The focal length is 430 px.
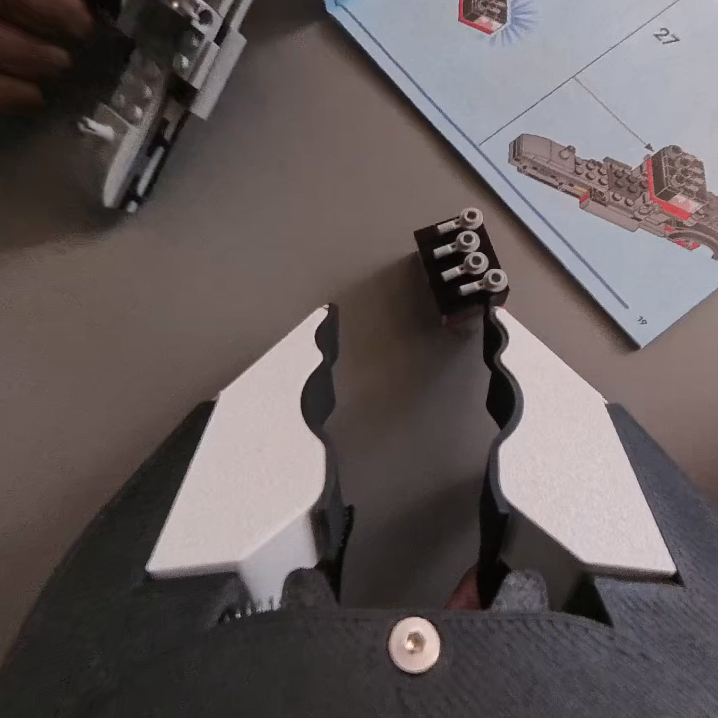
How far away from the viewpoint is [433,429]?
0.149 m

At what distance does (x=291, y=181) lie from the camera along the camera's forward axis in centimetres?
18.1

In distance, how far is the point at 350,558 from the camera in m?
0.147

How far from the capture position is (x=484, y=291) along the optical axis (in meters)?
0.137

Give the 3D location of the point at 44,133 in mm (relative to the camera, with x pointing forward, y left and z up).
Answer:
(211, 137, 101)

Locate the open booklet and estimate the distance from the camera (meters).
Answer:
(540, 62), 0.166 meters

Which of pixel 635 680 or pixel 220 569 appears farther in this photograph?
pixel 220 569

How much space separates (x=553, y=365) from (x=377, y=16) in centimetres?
18.0

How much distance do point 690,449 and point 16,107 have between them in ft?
0.941

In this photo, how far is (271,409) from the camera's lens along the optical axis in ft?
0.307

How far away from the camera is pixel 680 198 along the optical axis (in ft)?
0.472

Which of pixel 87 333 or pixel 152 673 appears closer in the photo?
pixel 152 673

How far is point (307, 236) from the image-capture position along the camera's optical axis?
0.572 feet

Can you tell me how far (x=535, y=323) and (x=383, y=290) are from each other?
58 mm

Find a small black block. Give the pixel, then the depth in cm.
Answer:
(460, 269), 13.6 cm

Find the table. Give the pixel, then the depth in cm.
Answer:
(182,283), 18.2 cm

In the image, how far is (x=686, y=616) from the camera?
0.173ft

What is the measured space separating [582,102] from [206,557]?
0.196 metres

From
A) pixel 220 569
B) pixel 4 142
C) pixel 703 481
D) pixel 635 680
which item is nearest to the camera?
pixel 635 680

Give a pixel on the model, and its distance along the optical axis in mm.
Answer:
(171, 24), 154 mm

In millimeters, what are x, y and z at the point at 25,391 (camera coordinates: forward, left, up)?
(185, 126, -12)
